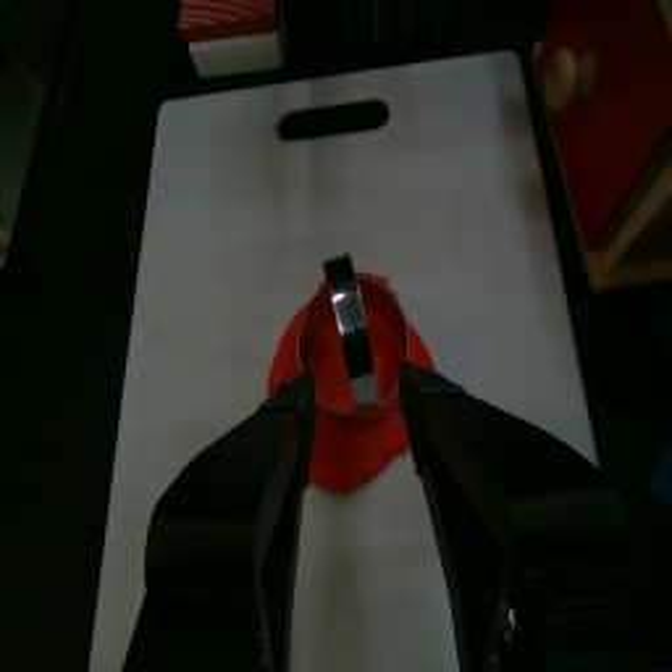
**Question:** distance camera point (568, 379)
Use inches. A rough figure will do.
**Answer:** Roughly 9in.

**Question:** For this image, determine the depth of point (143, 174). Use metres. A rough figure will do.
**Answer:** Roughly 0.32m.

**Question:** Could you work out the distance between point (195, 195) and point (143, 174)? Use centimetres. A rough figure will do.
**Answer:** Roughly 5cm.

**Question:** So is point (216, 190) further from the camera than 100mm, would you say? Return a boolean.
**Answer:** True

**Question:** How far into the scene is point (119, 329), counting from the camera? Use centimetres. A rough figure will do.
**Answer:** Roughly 29cm.

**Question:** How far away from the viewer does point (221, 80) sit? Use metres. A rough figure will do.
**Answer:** Roughly 0.34m.

